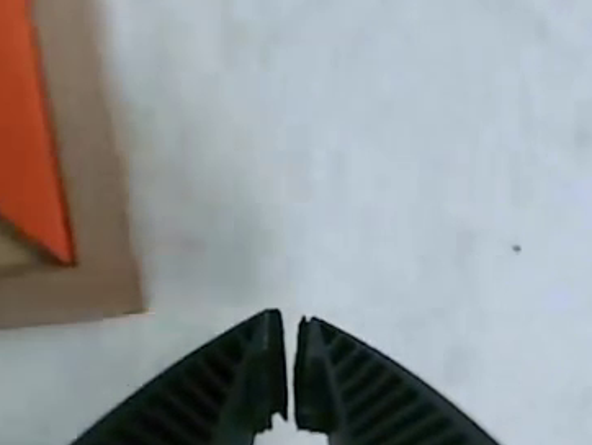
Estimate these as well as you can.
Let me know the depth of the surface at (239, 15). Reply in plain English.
Somewhere near 5.0 in.

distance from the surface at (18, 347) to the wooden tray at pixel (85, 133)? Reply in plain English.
Close to 1.8 in.

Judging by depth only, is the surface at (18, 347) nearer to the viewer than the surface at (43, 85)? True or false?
false

